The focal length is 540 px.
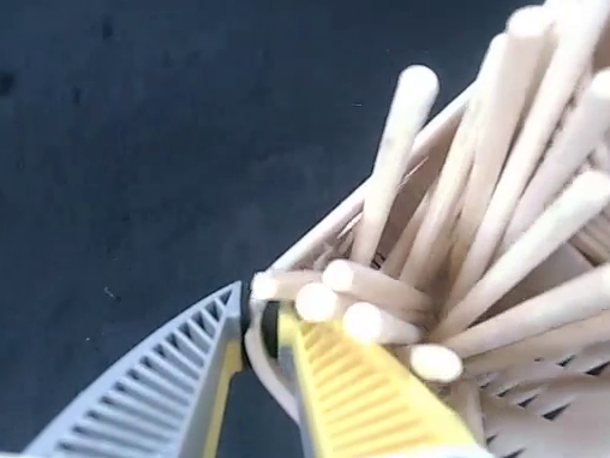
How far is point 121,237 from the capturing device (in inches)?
11.92

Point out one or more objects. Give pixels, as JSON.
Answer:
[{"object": "basket", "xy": [564, 445]}]

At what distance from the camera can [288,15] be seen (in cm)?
32.4

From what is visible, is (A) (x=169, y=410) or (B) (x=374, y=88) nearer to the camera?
(A) (x=169, y=410)

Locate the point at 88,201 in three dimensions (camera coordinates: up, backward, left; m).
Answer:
(0.016, -0.309, 0.125)

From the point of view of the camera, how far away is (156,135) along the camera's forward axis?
12.43 inches

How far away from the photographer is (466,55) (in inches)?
12.12

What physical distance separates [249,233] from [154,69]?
0.393ft

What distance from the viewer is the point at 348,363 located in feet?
0.34

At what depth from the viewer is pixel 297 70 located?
1.037 feet

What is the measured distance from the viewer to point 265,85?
316 millimetres

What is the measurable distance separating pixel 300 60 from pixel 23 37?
0.584 feet

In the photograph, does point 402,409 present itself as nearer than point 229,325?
Yes

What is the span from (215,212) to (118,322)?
0.08m

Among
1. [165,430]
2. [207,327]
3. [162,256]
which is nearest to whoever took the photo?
[165,430]

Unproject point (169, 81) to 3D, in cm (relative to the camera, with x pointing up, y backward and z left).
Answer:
(8.9, -32.2, 8.1)

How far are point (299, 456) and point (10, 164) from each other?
23.3cm

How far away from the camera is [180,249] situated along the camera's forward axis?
29.8cm
